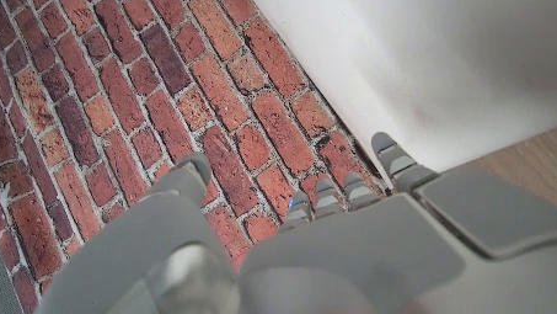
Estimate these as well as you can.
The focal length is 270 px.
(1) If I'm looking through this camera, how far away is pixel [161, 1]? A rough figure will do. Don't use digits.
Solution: sixty-seven centimetres
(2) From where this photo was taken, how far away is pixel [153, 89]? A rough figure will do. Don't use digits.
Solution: sixty-five centimetres
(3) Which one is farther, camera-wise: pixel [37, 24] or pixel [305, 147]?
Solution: pixel [37, 24]
